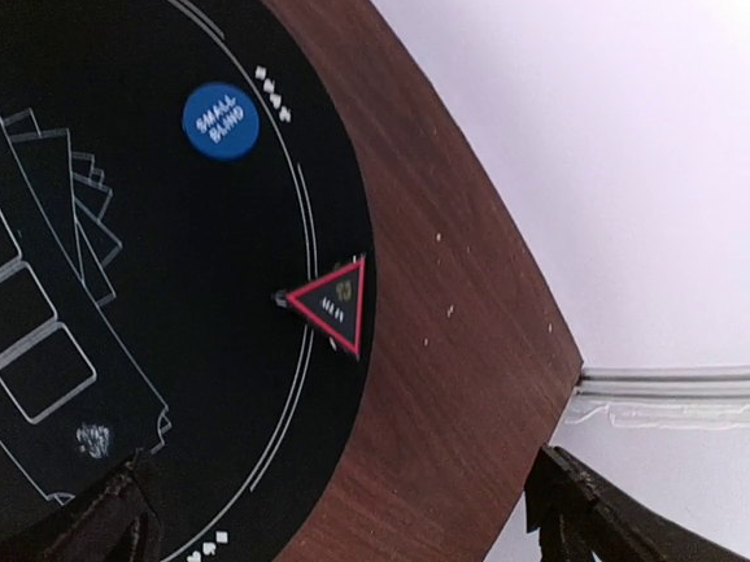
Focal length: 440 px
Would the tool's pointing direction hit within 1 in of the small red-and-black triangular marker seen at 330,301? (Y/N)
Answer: N.
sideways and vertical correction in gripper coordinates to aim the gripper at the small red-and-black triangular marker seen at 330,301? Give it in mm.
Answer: 9 mm to the left, 49 mm down.
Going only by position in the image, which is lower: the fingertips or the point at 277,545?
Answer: The point at 277,545.
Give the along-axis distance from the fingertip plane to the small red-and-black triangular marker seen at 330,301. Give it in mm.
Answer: Approx. 167 mm.
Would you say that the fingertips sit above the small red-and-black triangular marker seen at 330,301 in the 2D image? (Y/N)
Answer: N.
